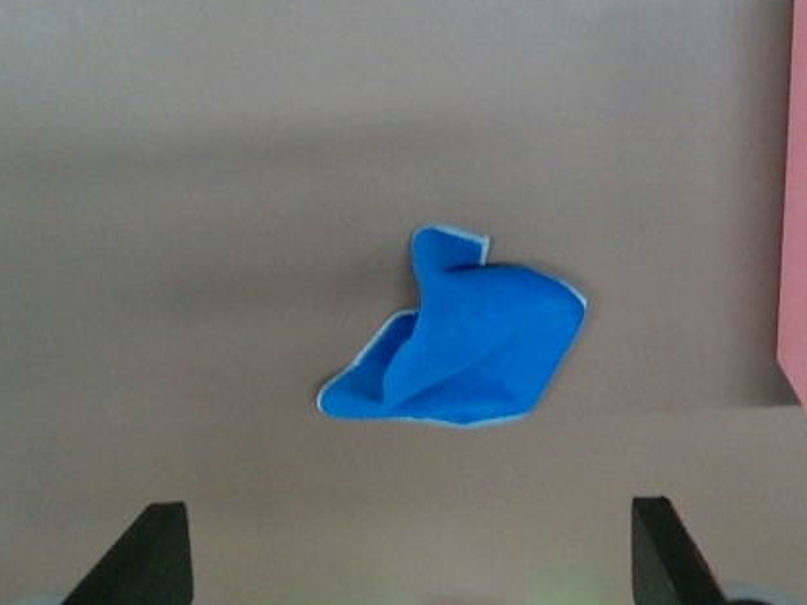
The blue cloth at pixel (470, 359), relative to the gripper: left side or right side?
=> right
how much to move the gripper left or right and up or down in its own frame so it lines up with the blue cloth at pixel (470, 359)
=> right by 20 mm, down by 88 mm
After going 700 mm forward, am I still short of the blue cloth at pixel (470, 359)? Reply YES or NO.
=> NO
